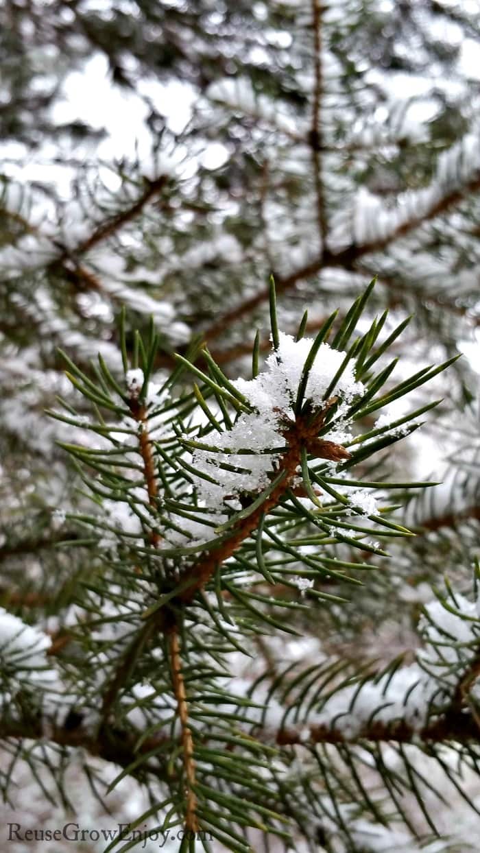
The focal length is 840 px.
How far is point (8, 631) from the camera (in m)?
0.22
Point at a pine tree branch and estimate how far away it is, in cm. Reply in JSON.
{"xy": [184, 731], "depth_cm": 18.5}
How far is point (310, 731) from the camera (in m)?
0.23
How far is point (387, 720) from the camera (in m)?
0.22
